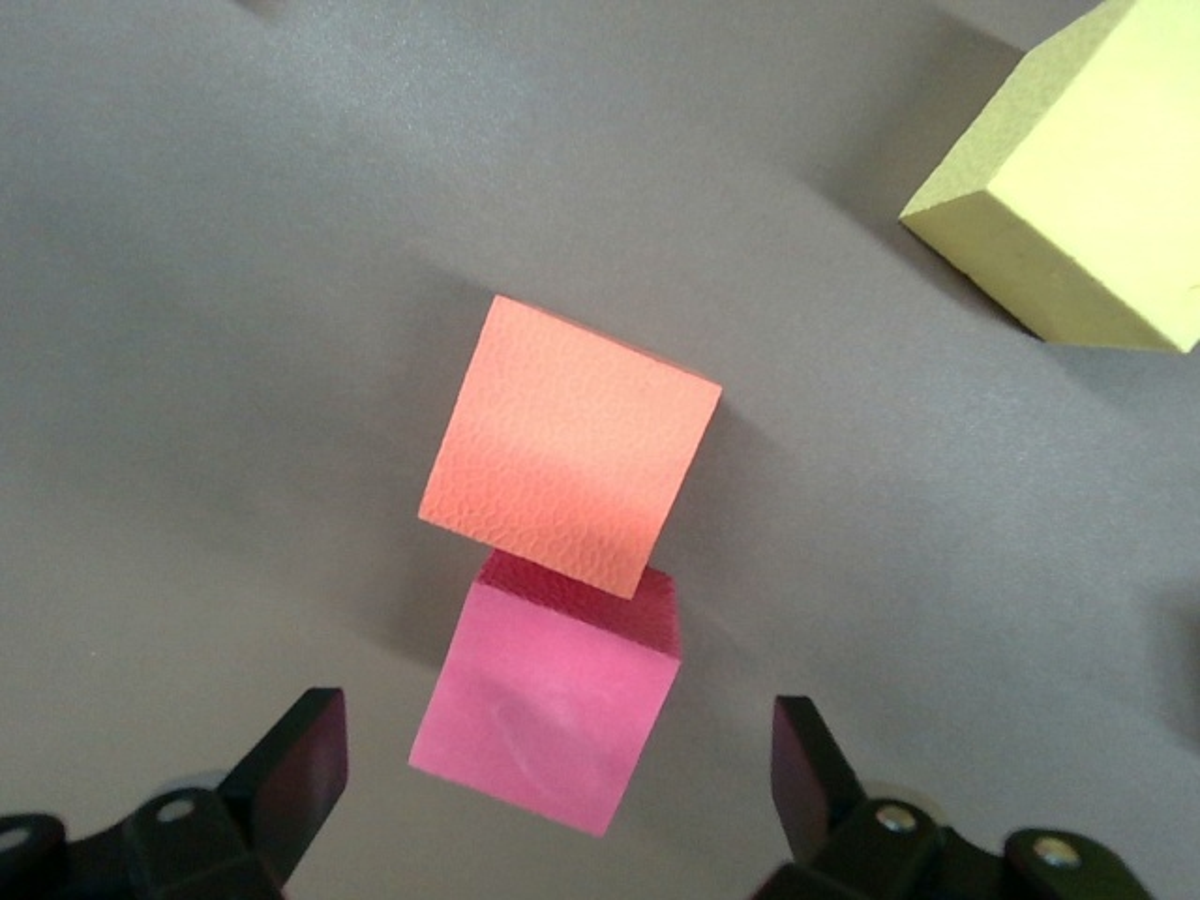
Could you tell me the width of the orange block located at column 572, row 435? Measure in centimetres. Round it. approx. 6 cm
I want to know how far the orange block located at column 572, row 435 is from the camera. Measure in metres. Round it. approx. 0.18 m
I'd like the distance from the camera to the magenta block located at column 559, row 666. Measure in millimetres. approx. 195 mm
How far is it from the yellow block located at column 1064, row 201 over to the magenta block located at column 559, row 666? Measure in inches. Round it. approx. 7 in
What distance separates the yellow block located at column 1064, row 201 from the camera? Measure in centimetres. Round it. approx. 17 cm
